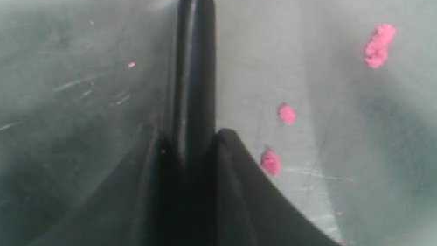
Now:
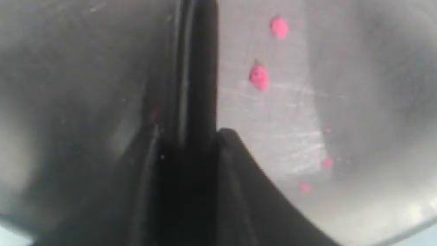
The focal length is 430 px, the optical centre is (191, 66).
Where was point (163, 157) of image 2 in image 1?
on the gripper
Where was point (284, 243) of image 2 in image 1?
on the gripper
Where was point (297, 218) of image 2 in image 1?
on the gripper
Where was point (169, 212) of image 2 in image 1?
on the gripper
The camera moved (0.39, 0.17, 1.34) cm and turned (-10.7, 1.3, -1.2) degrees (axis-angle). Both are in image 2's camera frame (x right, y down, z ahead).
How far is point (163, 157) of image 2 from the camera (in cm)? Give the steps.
Match in image 1: it moves with the camera, so can't triangulate
Depth ≈ 11.5 cm
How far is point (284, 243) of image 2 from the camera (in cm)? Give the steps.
Match in image 1: it moves with the camera, so can't triangulate
Depth ≈ 7.0 cm
